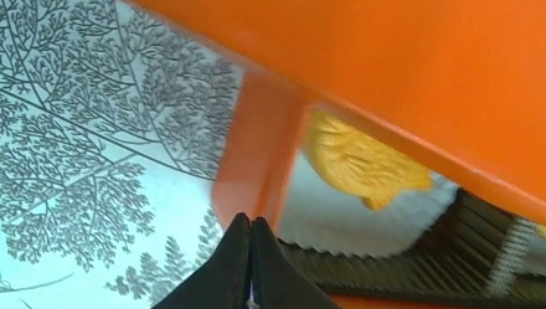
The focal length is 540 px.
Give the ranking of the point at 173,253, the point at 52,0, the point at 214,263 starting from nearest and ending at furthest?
the point at 214,263
the point at 52,0
the point at 173,253

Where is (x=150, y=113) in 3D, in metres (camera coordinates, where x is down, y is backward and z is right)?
(-0.015, -0.192, -0.044)

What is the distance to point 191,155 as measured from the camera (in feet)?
0.661

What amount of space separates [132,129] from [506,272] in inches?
6.36

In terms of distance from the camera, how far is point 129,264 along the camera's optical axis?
210 mm

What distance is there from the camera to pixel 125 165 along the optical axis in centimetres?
19.6

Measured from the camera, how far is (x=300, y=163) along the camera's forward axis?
0.215m

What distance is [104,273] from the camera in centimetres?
20.8

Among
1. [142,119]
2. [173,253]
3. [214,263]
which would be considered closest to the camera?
[214,263]

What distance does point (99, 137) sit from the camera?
18.9 centimetres

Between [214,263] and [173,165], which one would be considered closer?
[214,263]

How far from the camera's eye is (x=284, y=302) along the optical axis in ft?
0.289

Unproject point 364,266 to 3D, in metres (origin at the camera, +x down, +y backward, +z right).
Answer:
(0.046, -0.223, 0.038)

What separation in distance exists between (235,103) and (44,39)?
69 mm

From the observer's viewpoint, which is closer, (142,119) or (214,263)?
(214,263)

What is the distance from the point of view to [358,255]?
0.771ft

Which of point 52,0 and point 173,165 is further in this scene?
point 173,165

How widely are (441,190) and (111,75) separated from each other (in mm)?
149

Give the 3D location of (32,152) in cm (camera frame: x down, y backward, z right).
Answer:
(-0.1, -18.4, -8.4)

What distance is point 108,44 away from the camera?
18.0 centimetres

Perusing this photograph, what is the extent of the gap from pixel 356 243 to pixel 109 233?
10.6 cm

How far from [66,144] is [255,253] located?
0.103m
